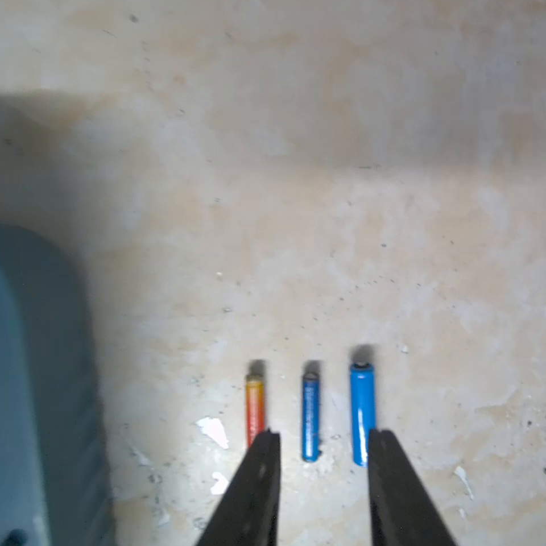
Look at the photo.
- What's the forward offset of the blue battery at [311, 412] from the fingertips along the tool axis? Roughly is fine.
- 8 centimeters along the approach axis.
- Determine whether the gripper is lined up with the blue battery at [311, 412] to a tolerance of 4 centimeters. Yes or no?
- No.
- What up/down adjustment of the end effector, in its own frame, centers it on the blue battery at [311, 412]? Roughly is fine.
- Shift 8 centimeters down.
